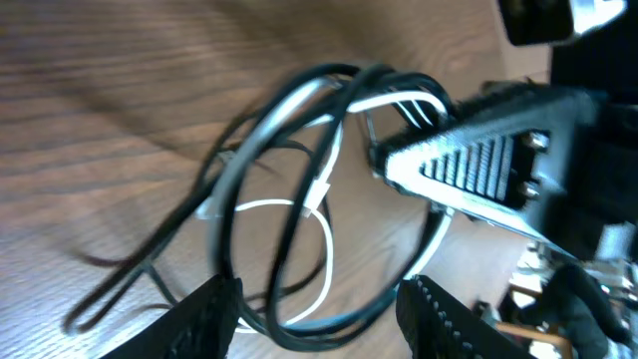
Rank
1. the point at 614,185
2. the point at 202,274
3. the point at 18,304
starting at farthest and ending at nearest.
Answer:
the point at 202,274 → the point at 18,304 → the point at 614,185

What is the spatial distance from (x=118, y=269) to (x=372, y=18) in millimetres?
379

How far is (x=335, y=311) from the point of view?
336mm

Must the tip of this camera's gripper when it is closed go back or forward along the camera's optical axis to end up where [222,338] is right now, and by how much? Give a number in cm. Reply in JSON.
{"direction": "back", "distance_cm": 2.4}

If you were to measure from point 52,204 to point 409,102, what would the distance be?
0.679 ft

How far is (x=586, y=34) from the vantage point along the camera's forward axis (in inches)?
5.67

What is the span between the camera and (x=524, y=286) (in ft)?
7.032

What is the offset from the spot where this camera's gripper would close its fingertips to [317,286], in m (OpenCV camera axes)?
(-0.003, 0.072, 0.226)

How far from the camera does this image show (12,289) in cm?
17.5

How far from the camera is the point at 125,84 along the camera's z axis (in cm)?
21.6

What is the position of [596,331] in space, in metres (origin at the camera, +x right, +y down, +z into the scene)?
(1.310, 0.722, 1.527)

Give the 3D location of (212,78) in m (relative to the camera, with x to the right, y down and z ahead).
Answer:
(-0.087, -0.081, 0.258)

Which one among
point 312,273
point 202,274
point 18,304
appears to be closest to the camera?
point 18,304

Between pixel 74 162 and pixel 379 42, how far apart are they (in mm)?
351

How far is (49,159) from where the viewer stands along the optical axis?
0.188 metres

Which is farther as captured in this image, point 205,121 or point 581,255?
point 205,121

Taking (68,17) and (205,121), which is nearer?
(68,17)

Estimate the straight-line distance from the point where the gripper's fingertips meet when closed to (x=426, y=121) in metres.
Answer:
0.084

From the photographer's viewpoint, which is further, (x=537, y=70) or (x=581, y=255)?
(x=537, y=70)

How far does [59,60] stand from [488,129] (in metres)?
0.240

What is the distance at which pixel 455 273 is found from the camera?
0.515m

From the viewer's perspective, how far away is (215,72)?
0.855ft

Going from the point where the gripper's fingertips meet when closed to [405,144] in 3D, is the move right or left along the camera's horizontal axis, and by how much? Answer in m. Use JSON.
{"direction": "right", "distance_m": 0.036}

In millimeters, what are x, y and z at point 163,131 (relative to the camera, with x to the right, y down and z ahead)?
(-113, -35, 232)

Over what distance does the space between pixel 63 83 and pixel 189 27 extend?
0.318 feet

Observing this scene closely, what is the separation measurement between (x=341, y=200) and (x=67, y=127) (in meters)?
0.241

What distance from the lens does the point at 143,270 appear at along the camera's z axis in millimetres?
218
